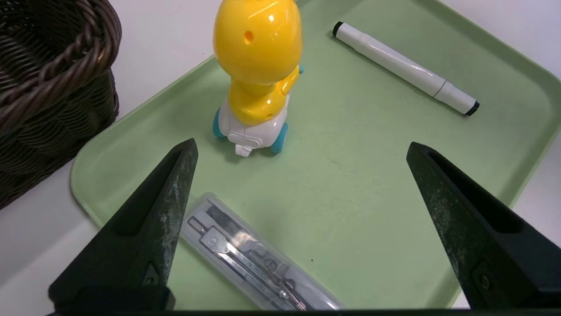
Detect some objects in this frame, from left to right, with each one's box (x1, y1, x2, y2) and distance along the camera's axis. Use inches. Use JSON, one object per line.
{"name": "brown wicker basket", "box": [0, 0, 121, 208], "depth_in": 5.4}
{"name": "green tray", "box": [71, 0, 561, 309], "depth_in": 8.7}
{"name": "clear plastic case", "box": [181, 193, 343, 310], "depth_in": 7.4}
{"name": "yellow toy figure", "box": [213, 0, 303, 157], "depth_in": 5.5}
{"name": "white marker", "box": [333, 22, 479, 116], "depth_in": 10.0}

